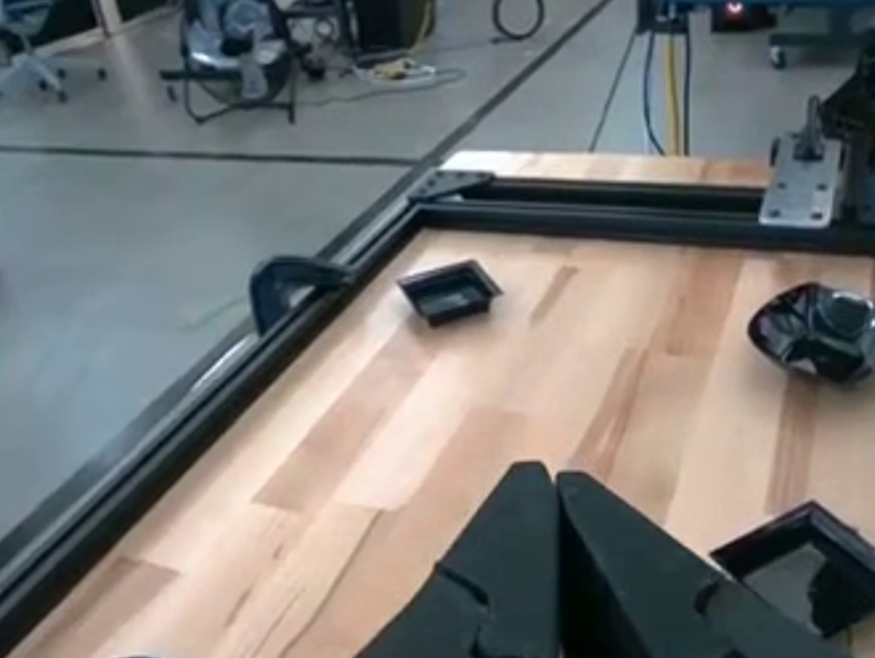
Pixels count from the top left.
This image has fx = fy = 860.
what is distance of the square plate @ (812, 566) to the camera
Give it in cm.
The square plate @ (812, 566) has a depth from the camera of 37.5 centimeters.

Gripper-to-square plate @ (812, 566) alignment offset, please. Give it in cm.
The gripper is lined up with the square plate @ (812, 566) once it moves 13.3 centimeters to the right and 15.9 centimeters down.

